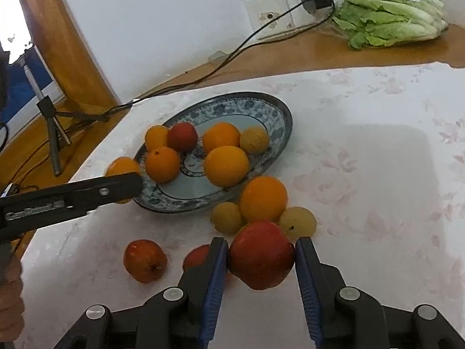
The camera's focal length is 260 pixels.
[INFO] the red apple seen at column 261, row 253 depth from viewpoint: 110 millimeters.
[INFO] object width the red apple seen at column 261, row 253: 29 millimeters.
